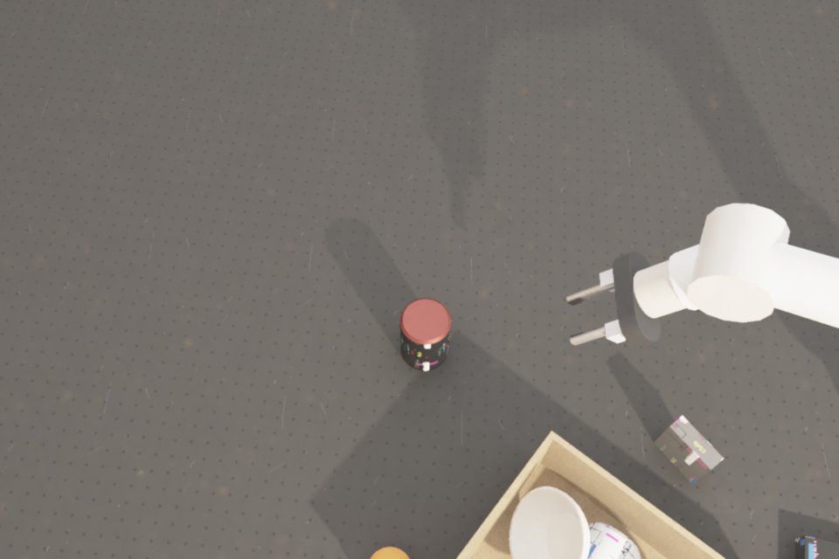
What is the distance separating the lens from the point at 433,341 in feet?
3.65

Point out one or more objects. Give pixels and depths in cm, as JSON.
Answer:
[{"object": "box", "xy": [688, 450], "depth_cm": 108.2}]

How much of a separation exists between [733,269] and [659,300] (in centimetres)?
11.6

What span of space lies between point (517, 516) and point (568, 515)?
0.223 feet

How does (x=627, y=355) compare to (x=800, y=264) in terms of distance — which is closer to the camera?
(x=800, y=264)

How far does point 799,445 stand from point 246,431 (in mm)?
819

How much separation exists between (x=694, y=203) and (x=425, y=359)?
22.35 inches

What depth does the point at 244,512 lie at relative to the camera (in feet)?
3.62

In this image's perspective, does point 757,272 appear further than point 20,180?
No

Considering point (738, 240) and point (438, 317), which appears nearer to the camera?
point (738, 240)

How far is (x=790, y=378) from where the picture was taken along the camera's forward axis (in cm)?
120.9

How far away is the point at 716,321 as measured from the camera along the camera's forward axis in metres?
1.25

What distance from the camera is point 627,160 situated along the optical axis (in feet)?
4.61

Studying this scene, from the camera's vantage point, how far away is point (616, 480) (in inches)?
39.79

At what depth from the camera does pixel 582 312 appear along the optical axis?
49.55 inches

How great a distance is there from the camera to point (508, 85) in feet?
4.87

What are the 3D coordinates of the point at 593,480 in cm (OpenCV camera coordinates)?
(23.3, 26.9, 104.8)

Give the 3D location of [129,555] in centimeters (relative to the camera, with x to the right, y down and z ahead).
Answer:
(-39.7, 37.8, 107.4)
